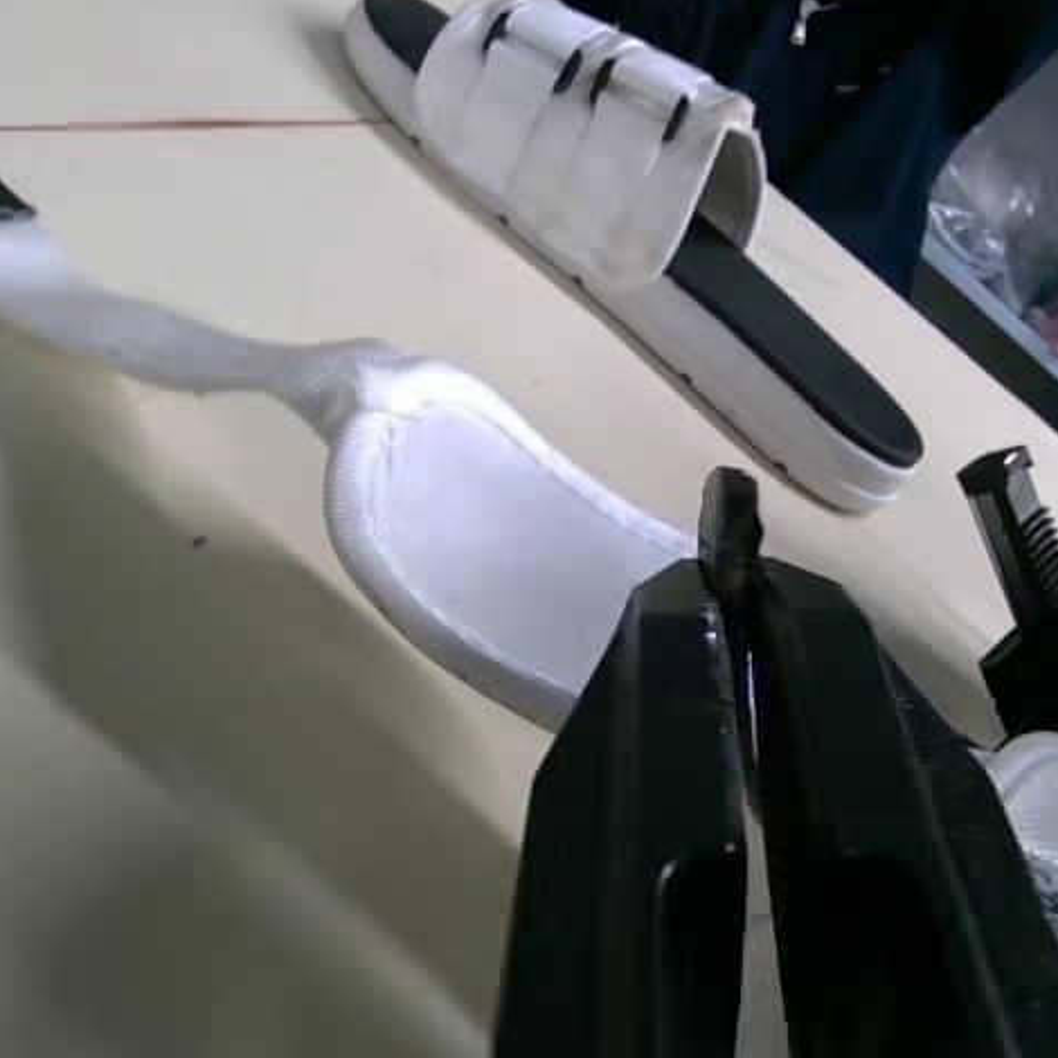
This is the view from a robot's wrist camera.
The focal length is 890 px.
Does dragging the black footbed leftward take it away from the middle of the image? no
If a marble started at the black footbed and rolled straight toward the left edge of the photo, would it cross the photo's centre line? yes
